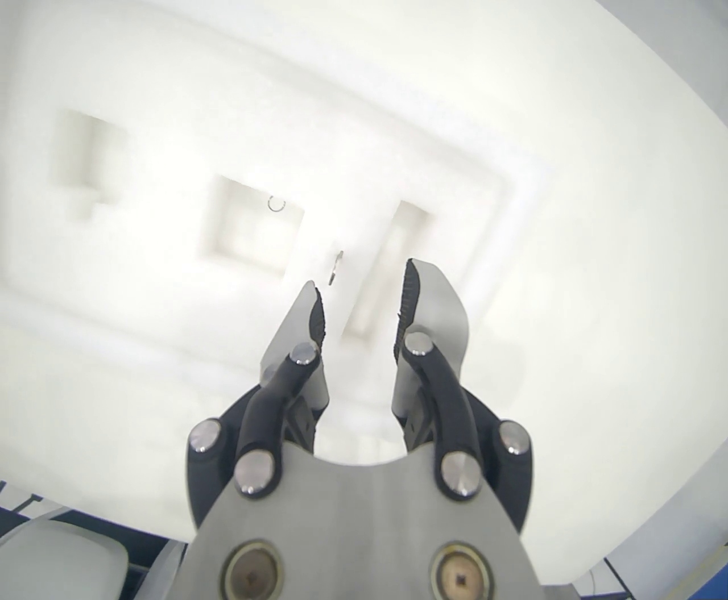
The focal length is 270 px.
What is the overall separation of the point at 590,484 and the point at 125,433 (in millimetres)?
496

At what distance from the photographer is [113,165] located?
141 millimetres

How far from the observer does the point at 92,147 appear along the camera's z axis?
13.8cm

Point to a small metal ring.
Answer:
[276, 204]

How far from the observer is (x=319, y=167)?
0.497 feet

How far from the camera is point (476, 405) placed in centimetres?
7.7

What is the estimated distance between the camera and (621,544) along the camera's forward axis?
366mm

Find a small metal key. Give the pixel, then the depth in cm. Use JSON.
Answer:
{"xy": [334, 269], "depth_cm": 17.2}

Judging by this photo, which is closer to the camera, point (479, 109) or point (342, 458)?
point (479, 109)

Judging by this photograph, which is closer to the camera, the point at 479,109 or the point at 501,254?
the point at 479,109

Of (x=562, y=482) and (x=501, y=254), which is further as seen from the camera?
(x=562, y=482)

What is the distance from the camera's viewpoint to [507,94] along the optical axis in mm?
154

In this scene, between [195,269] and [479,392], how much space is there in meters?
0.235

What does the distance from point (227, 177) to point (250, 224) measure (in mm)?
28

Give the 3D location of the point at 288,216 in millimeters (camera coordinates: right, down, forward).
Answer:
(-46, -43, 164)

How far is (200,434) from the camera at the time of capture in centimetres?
6.8

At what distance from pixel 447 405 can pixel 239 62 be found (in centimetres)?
17.8

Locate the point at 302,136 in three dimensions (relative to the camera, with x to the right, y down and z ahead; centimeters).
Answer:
(-3.3, -8.2, 14.5)

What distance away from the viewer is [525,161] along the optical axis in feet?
0.530

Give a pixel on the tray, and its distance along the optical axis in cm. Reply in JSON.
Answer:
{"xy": [170, 86], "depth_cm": 13.1}
